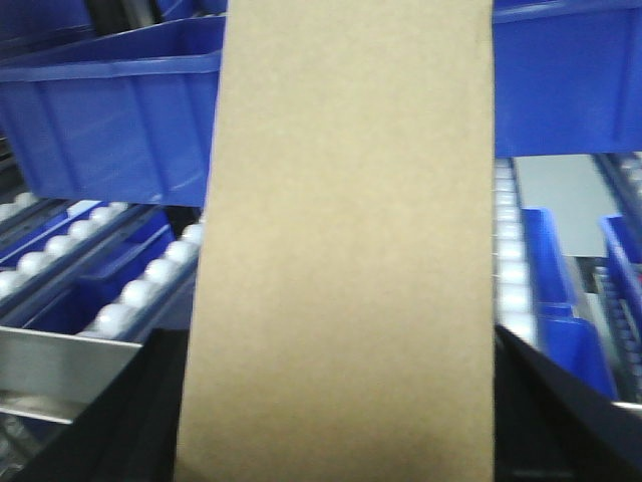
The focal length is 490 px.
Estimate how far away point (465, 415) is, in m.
0.08
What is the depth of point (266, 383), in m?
0.08
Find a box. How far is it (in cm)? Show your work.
Location: (341, 252)
Edge pixels: (205, 241), (493, 241)
Size in the image = 493 - 205 = 288 px
Real size ≈ 4.9 cm
Depth = focal length * real size / size in the image = 490 * 4.9 / 288 = 8.3 cm
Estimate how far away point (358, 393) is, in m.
0.08
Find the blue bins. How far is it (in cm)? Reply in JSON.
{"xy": [111, 111], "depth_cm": 56.4}
